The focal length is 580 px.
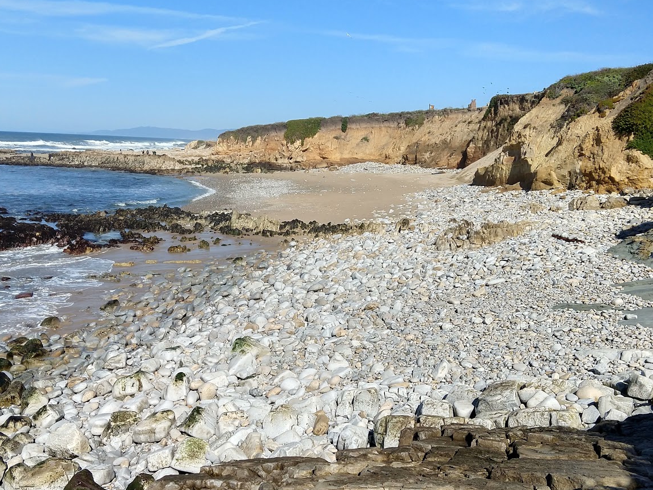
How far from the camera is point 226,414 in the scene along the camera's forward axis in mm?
6910

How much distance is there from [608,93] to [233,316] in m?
16.4

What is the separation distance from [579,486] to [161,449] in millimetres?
4235

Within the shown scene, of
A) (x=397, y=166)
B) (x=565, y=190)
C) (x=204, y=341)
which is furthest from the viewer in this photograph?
(x=397, y=166)

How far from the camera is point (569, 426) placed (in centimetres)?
565

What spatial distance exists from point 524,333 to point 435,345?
1176 mm

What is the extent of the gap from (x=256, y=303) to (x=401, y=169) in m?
32.7

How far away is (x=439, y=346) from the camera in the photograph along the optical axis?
26.1 ft

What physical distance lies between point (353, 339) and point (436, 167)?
3569cm

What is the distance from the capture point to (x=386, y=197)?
2598 centimetres

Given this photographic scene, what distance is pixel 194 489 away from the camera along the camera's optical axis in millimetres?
5030

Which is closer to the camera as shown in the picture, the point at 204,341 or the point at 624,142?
the point at 204,341

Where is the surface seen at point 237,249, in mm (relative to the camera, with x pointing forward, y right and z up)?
(18606, -2920, -143)

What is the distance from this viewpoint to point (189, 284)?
13.8 metres

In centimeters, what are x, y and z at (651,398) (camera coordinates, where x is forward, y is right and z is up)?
(584, 317, -151)

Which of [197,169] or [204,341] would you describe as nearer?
[204,341]

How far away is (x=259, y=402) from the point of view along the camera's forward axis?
23.4 feet

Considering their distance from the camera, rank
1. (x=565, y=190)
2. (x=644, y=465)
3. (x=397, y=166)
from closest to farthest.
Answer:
1. (x=644, y=465)
2. (x=565, y=190)
3. (x=397, y=166)

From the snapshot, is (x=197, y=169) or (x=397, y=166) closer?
(x=397, y=166)

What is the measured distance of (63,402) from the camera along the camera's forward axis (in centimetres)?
774

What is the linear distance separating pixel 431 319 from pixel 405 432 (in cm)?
347

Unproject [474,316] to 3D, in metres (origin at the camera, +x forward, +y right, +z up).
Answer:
(8.81, 2.22, -1.08)

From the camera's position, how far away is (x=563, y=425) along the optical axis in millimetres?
5655
